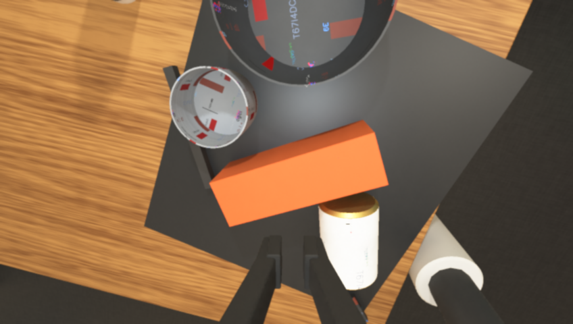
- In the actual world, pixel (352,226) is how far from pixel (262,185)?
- 11.3 centimeters
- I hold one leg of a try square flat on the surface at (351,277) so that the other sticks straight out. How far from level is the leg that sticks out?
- 89°
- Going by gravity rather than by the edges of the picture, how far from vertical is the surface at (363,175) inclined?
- 90°
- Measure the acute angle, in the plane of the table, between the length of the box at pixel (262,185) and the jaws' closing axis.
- 19°
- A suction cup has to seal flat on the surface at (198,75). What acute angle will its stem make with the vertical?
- 87°
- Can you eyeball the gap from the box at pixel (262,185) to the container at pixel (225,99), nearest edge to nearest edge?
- 3.3 centimeters
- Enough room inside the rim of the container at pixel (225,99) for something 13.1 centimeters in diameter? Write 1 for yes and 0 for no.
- 0
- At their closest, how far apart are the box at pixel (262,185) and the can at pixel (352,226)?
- 1.7 centimeters
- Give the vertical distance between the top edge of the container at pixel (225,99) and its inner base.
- 5.5 centimeters
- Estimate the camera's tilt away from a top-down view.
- 20°
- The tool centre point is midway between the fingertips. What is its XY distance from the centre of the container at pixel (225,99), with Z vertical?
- 12.2 centimeters
